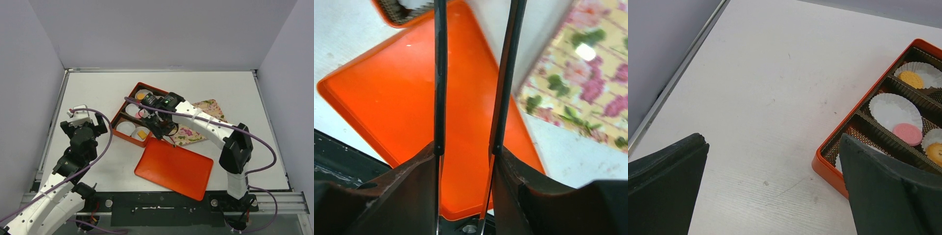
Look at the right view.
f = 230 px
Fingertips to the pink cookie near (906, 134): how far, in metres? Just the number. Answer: 0.315
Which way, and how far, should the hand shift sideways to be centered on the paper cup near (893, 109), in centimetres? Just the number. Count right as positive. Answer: 21.0
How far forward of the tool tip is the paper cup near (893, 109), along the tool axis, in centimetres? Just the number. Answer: 18.2
